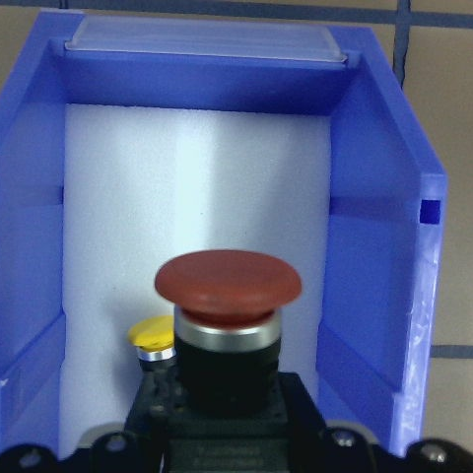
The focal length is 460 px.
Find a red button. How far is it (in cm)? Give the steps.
Pixel: (226, 288)
Edges: (156, 288), (301, 288)
Size in the image = 301 - 156 = 145 px
Physical size ~ 4.3 cm
Distance = focal length * physical size / size in the image = 460 * 4.3 / 145 = 13.6 cm
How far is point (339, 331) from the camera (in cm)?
28.1
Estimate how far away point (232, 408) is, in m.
0.127
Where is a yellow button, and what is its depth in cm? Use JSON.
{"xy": [154, 334], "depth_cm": 27.7}
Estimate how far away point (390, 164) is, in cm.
22.4
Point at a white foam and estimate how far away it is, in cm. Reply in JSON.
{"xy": [165, 184], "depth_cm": 30.1}
